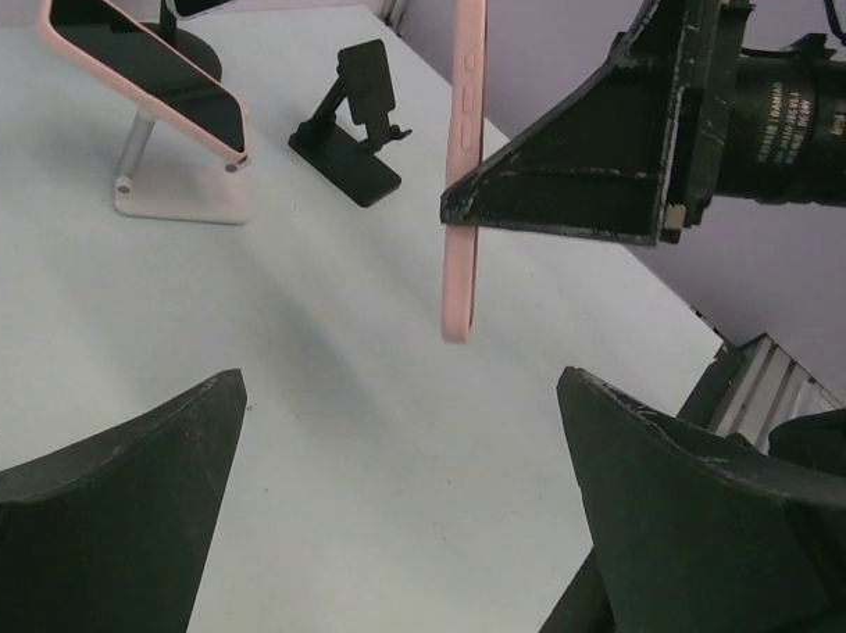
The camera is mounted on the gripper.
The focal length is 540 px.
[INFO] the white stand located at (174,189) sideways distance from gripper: 20 cm to the left
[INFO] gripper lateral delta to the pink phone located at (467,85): 3 cm to the right
